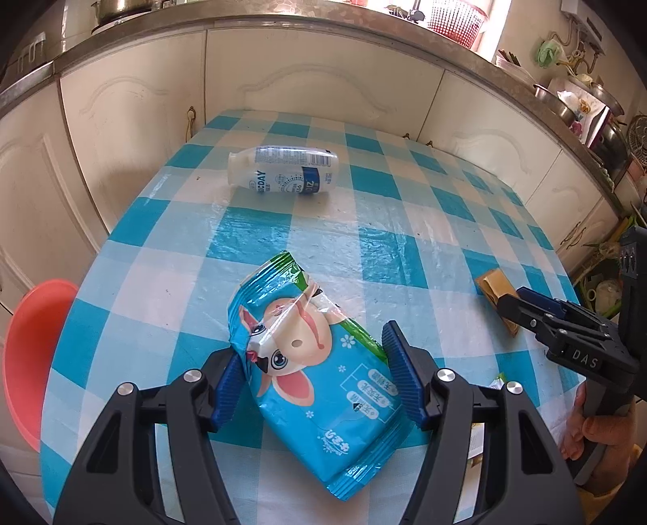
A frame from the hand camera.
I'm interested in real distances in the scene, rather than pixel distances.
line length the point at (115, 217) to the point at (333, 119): 66 cm
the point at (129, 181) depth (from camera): 45 cm
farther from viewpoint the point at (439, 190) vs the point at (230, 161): The point at (439, 190)
